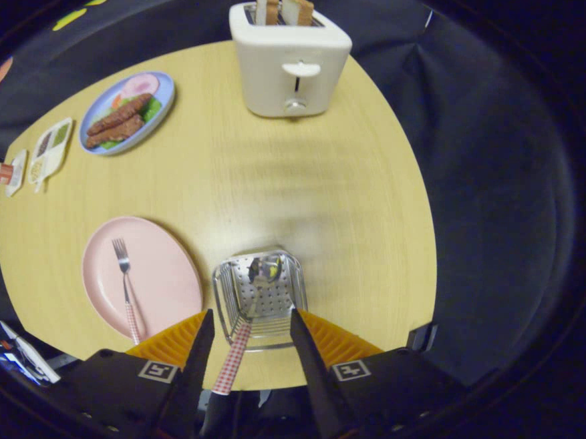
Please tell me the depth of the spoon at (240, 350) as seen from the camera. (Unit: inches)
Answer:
6 in
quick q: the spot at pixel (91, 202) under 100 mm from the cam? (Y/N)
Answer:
N
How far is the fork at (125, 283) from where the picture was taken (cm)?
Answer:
23 cm
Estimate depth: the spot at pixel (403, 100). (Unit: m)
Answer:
0.57 m
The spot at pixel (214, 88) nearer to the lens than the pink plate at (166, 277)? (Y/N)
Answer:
N
